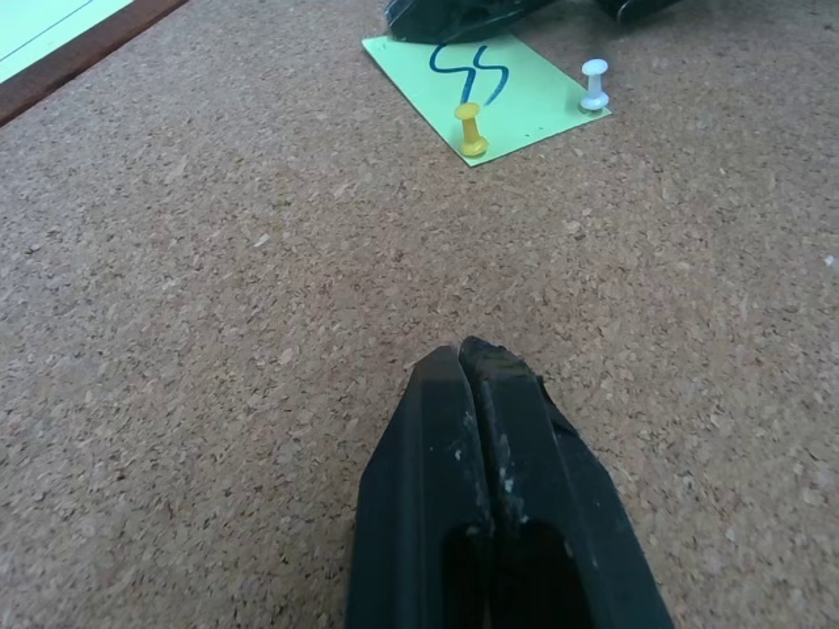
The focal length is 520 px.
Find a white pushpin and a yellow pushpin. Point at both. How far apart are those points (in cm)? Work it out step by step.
White pushpin: at (595, 98), depth ~ 15.2 cm
Yellow pushpin: at (473, 144), depth ~ 14.3 cm
Offset across the image ~ 4.1 cm
Depth offset = 15.2 - 14.3 = 0.9 cm
Total distance = sqrt(offset across the image**2 + depth offset**2) = sqrt(4.1**2 + 0.9**2) = 4.2 cm
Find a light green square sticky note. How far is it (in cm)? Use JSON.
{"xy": [528, 101], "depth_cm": 16.0}
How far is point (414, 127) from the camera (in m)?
0.155
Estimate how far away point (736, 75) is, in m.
0.164
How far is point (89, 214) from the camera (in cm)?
13.9
